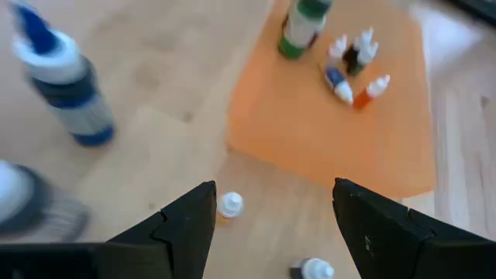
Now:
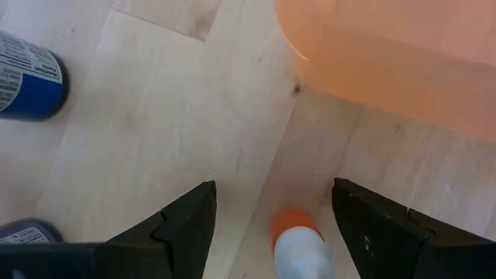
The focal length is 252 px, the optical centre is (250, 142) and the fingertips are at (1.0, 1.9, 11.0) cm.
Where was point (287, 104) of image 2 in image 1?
[223, 157]
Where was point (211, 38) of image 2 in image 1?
[192, 123]
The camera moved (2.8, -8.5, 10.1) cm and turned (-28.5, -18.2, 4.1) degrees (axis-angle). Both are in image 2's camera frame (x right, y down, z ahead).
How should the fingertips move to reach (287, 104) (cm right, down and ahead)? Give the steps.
Same point in image 1: (223, 157)
Lens distortion: small
Without the rotation = (223, 157) rotated by (28.5, 18.2, -4.1) degrees = (303, 21)
Parallax in y = 21 − 104 = -83 px
Pixels from centre = 21 − 142 = -121 px
Depth = (focal length × move down − pixels from centre × move ahead) ÷ parallax = (252 × (-8.5) − (-121) × 10.1) ÷ (-83) = (-2142 − (-1222.1)) ÷ (-83) = -919.9 ÷ (-83) = 11.1 cm
Right of the camera = (x − centre x) × depth ÷ focal length = (287 − 250) × 11.1 ÷ 252 = 1.6 cm
Down from the camera = (y − centre y) × depth ÷ focal length = (104 − 142) × 11.1 ÷ 252 = -1.7 cm
Offset = (right, down, depth) − fingertips = (1.6, -1.7, 11.1) − (1.0, 1.9, 11.0) = (0.6, -3.6, 0.1) cm
Between the fingers? no
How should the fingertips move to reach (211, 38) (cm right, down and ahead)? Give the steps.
Same point in image 1: (192, 123)
Lens distortion: small
Without the rotation = (192, 123) rotated by (28.5, 18.2, -4.1) degrees = (265, -17)
Parallax in y = -17 − 38 = -55 px
Pixels from centre = -17 − 142 = -159 px
Depth = (focal length × move down − pixels from centre × move ahead) ÷ parallax = (252 × (-8.5) − (-159) × 10.1) ÷ (-55) = (-2142 − (-1605.9)) ÷ (-55) = -536.1 ÷ (-55) = 9.7 cm
Right of the camera = (x − centre x) × depth ÷ focal length = (211 − 250) × 9.7 ÷ 252 = -1.5 cm
Down from the camera = (y − centre y) × depth ÷ focal length = (38 − 142) × 9.7 ÷ 252 = -4.0 cm
Offset = (right, down, depth) − fingertips = (-1.5, -4.0, 9.7) − (1.0, 1.9, 11.0) = (-2.5, -5.9, -1.3) cm
Between the fingers? no
